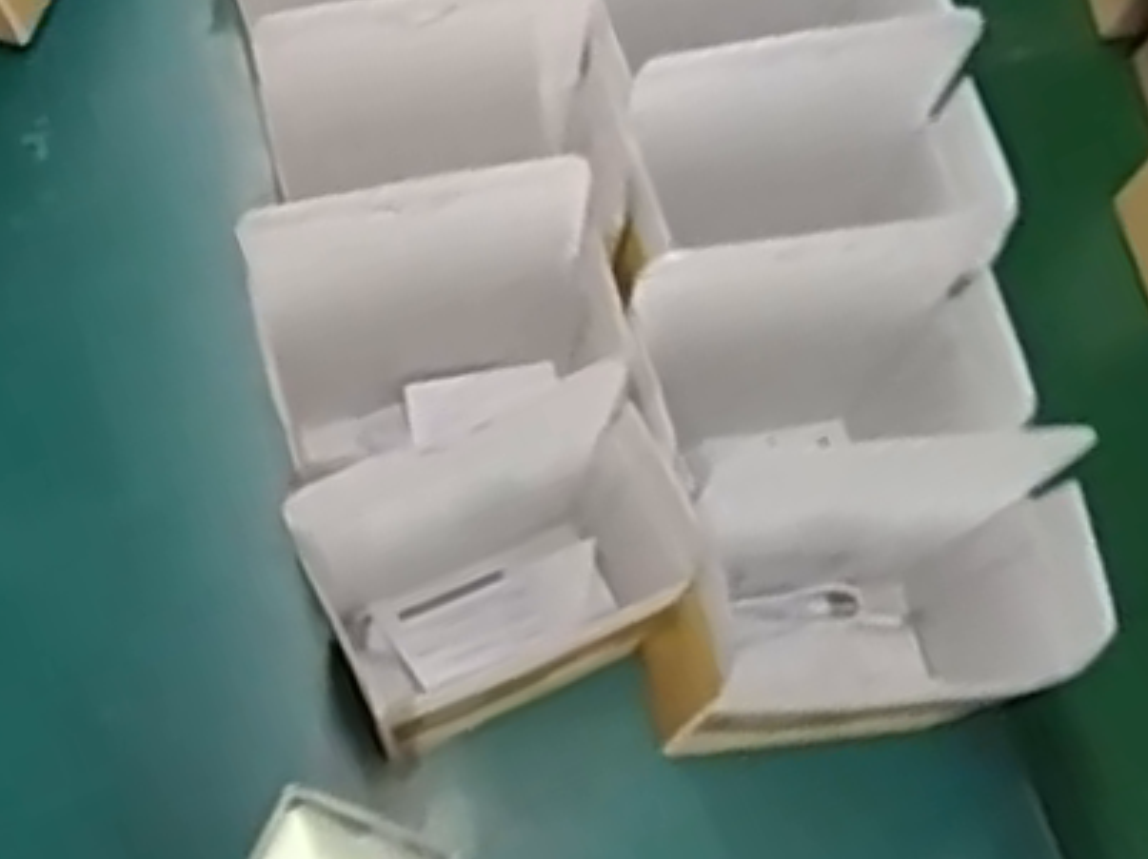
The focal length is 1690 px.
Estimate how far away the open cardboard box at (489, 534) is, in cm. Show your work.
Endpoints: (335, 637), (678, 481)
Real size ≈ 14.3 cm
Size in the image = √((678 - 335)² + (637 - 481)²) = 377 px
Distance = focal length × real size / size in the image = 1690 × 14.3 / 377 = 64.1 cm
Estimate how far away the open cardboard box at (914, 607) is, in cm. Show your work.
Endpoints: (645, 646), (1112, 592)
Real size ≈ 17.5 cm
Size in the image = √((1112 - 645)² + (646 - 592)²) = 470 px
Distance = focal length × real size / size in the image = 1690 × 17.5 / 470 = 62.9 cm
